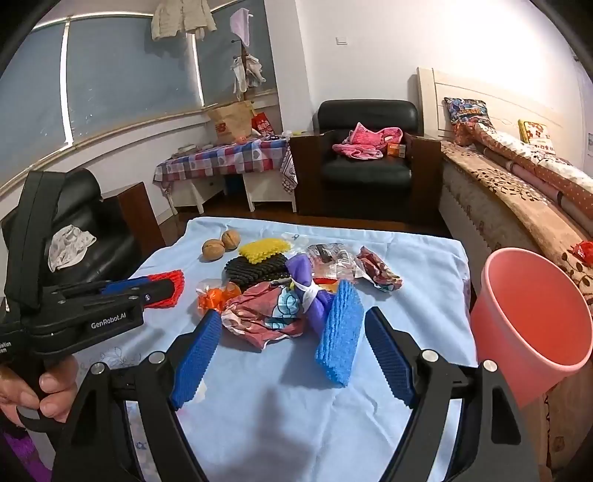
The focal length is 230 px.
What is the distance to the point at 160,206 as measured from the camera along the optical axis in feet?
6.035

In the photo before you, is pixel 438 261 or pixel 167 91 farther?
pixel 167 91

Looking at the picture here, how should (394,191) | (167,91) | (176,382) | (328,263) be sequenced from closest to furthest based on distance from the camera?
(176,382), (328,263), (394,191), (167,91)

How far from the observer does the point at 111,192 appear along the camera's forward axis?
3.159 feet

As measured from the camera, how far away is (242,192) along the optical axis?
211.1 cm

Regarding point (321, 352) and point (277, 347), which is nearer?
point (321, 352)

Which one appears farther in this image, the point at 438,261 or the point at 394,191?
the point at 394,191

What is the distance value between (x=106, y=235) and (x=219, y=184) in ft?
4.182

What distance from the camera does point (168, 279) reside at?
182 millimetres

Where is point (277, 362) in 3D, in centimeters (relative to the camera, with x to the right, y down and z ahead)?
(-1.7, 10.8, 20.5)

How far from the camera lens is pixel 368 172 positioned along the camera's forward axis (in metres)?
1.210

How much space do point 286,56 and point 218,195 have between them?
1.482 meters

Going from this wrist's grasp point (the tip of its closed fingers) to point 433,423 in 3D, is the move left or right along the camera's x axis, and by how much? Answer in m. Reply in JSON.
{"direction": "right", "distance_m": 0.038}

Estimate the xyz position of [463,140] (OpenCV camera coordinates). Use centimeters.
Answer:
(113.3, -74.8, 108.7)

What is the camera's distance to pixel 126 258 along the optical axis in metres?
0.864

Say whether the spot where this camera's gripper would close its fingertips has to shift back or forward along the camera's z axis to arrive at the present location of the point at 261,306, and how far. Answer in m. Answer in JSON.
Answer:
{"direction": "forward", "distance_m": 0.082}

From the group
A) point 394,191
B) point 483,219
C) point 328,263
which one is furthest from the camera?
point 394,191

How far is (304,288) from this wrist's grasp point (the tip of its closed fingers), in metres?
0.084

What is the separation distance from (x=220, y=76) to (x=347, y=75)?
1.300 meters

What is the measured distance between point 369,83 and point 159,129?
1.870 meters

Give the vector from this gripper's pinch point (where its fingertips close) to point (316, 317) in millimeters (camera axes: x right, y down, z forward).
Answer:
(19, 24, 75)

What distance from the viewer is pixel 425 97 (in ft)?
4.060

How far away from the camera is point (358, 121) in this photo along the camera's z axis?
1.461m

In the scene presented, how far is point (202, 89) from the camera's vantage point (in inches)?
74.56

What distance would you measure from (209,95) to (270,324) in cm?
261.2

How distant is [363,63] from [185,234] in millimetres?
1931

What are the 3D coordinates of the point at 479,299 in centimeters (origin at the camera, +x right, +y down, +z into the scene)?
(22.5, 5.8, 20.6)
